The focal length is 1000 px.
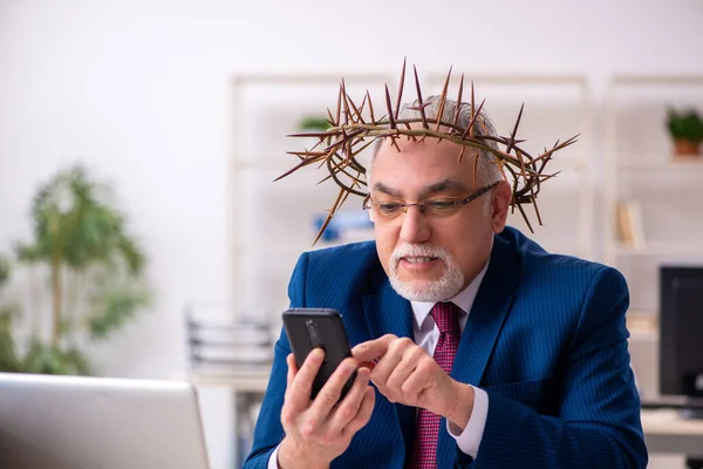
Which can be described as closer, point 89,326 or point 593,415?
point 593,415

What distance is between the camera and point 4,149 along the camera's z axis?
5.25 m

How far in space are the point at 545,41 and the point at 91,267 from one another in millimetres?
2535

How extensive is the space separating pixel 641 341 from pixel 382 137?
147 inches

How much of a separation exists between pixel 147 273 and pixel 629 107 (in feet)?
8.45

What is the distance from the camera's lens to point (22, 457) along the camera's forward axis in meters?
1.59

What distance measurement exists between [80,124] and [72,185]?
613 millimetres

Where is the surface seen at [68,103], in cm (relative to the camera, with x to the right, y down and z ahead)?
(-147, -68, 521)

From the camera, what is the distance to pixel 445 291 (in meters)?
1.53

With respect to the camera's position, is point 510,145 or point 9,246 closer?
point 510,145

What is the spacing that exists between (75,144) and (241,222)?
37.8 inches

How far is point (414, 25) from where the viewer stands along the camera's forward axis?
5047 millimetres

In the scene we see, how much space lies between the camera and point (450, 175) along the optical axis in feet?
4.93

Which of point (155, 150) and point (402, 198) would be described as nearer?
point (402, 198)

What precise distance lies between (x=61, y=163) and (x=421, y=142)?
404 cm

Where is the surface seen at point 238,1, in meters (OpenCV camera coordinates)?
(-0.58, -1.19, 5.11)

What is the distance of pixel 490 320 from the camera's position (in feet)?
5.08

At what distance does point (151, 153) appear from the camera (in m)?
5.13

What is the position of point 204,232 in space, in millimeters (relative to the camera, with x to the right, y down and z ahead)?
(-755, -9, 5129)

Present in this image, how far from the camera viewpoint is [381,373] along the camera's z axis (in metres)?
1.29

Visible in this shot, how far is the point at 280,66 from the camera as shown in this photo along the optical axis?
5094 millimetres
